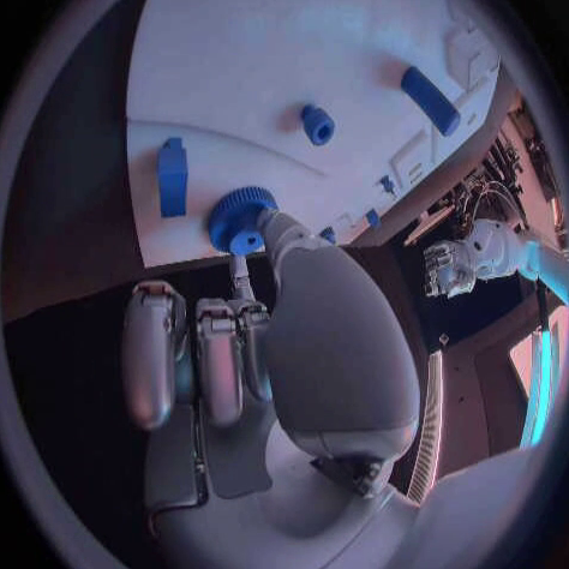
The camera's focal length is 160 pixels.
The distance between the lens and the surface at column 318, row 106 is 6.6 centimeters.
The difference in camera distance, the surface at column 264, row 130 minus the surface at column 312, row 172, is -5.3 centimeters.
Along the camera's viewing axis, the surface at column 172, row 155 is 5.1 centimeters out.
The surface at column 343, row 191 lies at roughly 16.2 centimeters from the camera.
